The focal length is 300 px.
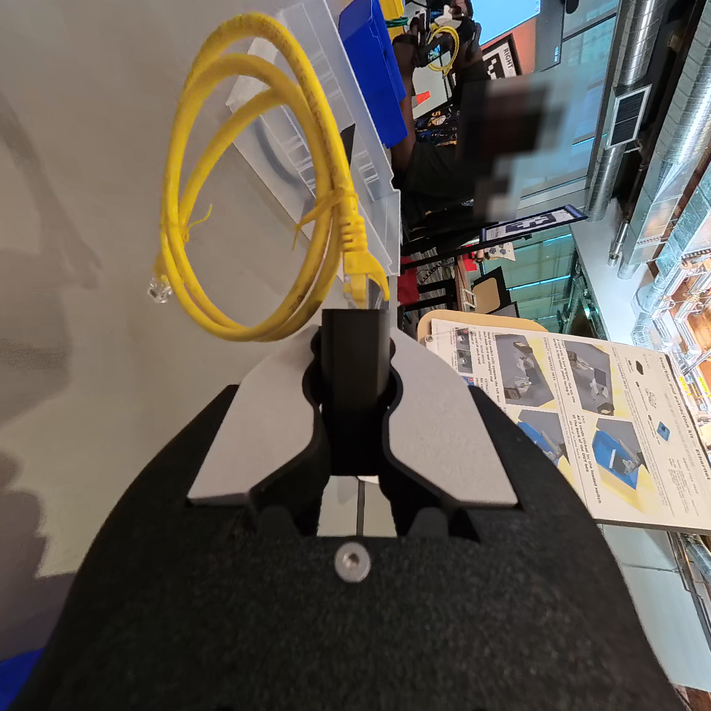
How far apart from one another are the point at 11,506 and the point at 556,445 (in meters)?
0.539

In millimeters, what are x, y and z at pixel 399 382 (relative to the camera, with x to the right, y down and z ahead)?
(14, 9, 94)

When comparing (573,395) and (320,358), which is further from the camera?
(573,395)

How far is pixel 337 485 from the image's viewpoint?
41.9 cm

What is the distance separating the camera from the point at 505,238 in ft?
3.342

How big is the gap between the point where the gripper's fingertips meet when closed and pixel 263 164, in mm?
330

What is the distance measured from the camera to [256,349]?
0.317 m

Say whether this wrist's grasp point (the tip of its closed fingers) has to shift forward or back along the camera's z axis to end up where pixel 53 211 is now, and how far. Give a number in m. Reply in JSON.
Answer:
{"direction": "forward", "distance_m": 0.039}

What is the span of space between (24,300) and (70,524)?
0.421 feet

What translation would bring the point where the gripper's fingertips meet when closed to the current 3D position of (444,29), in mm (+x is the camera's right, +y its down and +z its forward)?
(279, -1014, 795)

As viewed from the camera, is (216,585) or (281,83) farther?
(281,83)

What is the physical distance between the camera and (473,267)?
10.593 feet

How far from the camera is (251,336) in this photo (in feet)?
0.427

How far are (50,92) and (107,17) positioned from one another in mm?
99

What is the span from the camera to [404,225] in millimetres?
1376

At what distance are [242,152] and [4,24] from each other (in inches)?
7.26

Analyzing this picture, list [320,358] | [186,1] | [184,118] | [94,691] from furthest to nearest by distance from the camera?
[186,1] > [184,118] > [320,358] > [94,691]

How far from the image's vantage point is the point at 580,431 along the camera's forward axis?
0.439 m

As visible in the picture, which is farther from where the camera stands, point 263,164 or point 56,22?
point 263,164

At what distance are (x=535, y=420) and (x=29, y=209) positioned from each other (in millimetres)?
557

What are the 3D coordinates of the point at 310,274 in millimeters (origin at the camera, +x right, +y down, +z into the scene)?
(-16, -29, 107)

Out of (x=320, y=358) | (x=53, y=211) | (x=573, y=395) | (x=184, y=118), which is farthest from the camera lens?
(x=573, y=395)

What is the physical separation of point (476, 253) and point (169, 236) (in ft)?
11.838

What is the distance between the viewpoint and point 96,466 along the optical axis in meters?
0.183

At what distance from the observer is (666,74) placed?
3.599 m

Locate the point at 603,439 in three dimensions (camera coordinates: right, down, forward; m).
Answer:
(0.364, 0.122, 0.437)

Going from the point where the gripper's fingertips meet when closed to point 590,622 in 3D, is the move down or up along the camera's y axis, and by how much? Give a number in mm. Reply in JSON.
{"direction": "down", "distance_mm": 52}
